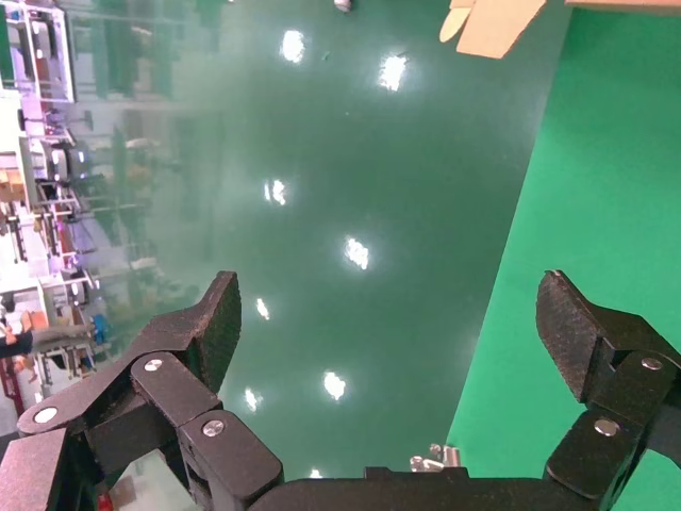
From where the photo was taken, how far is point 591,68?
31.0 centimetres

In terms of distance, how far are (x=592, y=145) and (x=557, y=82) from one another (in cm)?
5.3

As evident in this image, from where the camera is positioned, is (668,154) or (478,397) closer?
(668,154)

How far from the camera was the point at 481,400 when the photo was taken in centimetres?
45.0

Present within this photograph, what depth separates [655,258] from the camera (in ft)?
0.986

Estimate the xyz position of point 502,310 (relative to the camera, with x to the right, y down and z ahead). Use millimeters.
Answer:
(146, 49, 408)

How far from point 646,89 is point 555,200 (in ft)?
0.307

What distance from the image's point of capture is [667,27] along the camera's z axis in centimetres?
27.2

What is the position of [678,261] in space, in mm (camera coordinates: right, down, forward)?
(221, 4, 290)

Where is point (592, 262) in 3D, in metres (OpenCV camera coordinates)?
(0.188, 0.005, 0.336)

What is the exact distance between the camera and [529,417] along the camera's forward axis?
40.7cm

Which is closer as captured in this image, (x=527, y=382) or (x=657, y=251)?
(x=657, y=251)

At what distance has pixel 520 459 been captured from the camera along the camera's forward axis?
1.395 ft

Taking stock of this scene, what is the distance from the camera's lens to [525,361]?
0.399m

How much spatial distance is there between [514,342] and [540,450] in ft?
0.334

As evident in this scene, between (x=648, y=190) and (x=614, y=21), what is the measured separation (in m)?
0.112

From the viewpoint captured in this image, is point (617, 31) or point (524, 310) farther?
point (524, 310)

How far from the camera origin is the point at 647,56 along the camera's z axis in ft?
0.927

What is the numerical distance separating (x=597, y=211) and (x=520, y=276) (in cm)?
8.5

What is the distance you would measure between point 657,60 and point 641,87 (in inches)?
0.68

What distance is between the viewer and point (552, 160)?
13.52 inches
